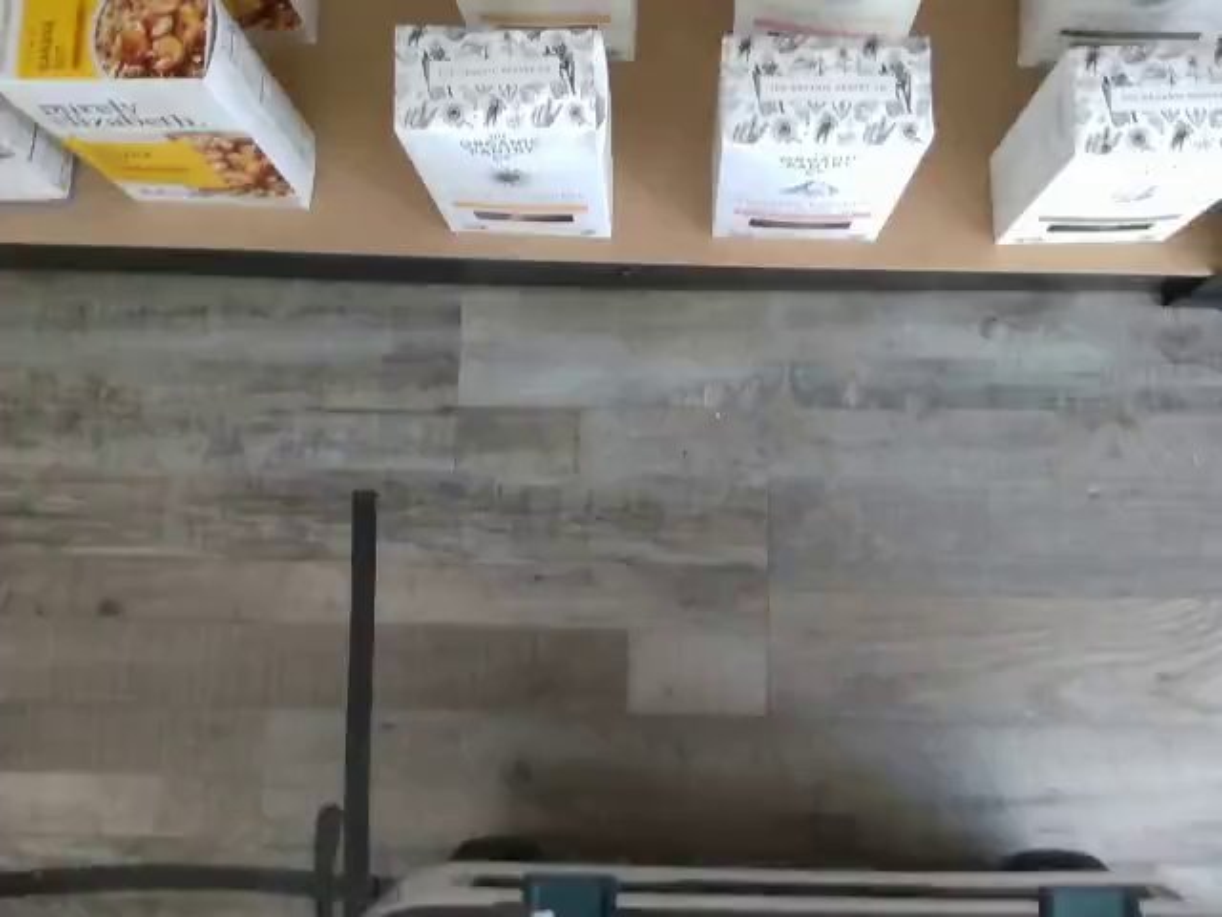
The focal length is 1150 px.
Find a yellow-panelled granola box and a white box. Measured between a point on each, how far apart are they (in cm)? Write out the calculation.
Yellow-panelled granola box: at (155, 90), depth ≈ 67.3 cm
White box: at (503, 109), depth ≈ 66.9 cm
Gap in the image plane ≈ 20.2 cm
Depth gap = 67.3 − 66.9 = 0.4 cm
Straight-line distance = √(gap in the image plane² + depth gap²) = √(20.2² + 0.4²) = 20.2 cm
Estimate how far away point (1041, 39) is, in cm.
82.4
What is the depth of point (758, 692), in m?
0.872
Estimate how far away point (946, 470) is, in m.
0.889
